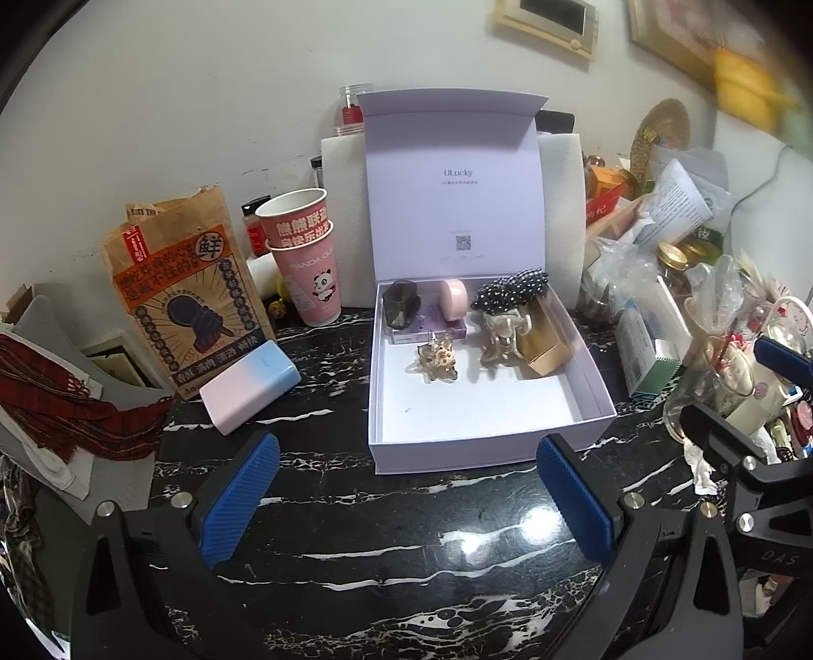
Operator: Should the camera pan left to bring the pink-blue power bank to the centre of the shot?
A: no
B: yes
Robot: B
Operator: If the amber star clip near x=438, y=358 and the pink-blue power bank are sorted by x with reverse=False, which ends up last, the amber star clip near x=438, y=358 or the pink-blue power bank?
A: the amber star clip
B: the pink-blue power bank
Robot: A
